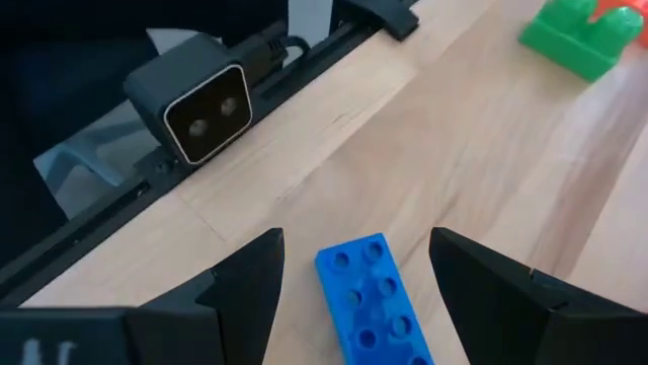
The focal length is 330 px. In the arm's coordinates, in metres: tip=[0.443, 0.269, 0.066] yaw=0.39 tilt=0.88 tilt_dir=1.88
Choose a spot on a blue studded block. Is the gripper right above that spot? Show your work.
Blue studded block: pixel (374, 300)
Where the gripper would land: (343, 268)
Offset right in the picture: about 0.013 m
Offset up in the picture: about -0.013 m
Picture right, in the arm's axes = (cos(yaw), sin(yaw)) = (cos(0.39), sin(0.39)) = (0.925, 0.380)
Picture up, in the arm's axes = (-sin(yaw), cos(yaw)) = (-0.380, 0.925)
Move = offset right * picture right + offset up * picture up = 0.013 * (0.925, 0.380) + (-0.013) * (-0.380, 0.925) = (0.017, -0.007) m
New position = tip + move = (0.443, 0.269) + (0.017, -0.007) = (0.460, 0.262) m
Length of the move = sqrt(0.017^2 + (-0.007)^2) = 0.018 m
Lined up (within 0.02 m)? 0.018 < 0.02, so yes
